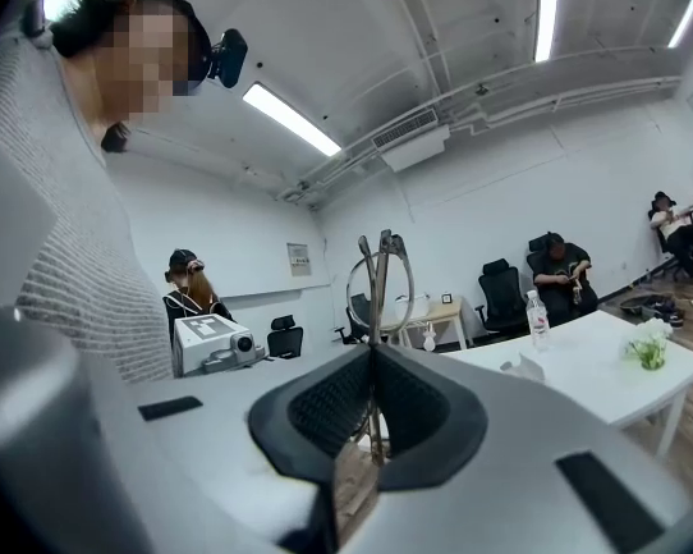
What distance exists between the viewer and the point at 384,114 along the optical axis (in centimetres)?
201.5

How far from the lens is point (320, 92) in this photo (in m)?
1.585

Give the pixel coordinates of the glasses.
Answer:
(380, 292)

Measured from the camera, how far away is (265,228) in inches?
105.89

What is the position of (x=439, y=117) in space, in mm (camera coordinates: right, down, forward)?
(1165, -2091, 1785)

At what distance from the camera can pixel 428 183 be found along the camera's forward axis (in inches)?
97.51

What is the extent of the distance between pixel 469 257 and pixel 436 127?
180.8cm

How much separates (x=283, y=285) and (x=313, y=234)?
4.015ft

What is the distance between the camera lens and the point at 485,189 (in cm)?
202.9

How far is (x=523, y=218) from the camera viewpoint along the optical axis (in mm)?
1777

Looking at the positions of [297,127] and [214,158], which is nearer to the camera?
[297,127]

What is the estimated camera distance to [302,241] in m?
3.261

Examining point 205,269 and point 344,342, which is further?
point 344,342

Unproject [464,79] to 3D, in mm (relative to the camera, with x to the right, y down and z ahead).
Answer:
(1447, -2526, 1371)

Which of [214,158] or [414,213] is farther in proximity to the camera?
[414,213]

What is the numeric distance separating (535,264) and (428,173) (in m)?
1.966

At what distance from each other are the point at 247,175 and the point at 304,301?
6.740ft

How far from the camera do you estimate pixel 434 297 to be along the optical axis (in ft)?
8.496
